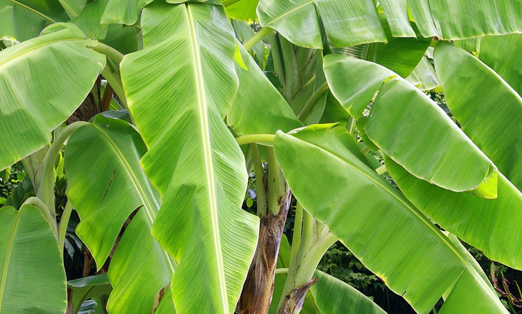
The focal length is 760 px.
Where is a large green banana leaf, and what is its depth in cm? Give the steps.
Position in the image: (409, 126)
Opposite edges: (325, 57), (494, 196)
Size in the image = sqrt((494 - 325)^2 + (196 - 57)^2) = 219 px
True size: about 90.0 cm
Distance = focal length * true size / size in the image = 760 * 90.0 / 219 = 312.3 cm
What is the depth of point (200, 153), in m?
2.795
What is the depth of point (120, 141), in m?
3.539
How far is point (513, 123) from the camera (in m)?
3.411
